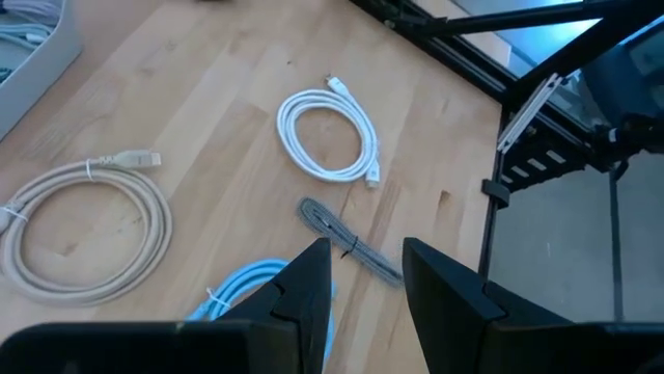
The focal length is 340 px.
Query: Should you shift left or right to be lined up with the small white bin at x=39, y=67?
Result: Left
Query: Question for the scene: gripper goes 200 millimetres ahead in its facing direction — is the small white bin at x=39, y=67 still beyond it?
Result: Yes
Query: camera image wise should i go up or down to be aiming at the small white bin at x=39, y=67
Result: Up
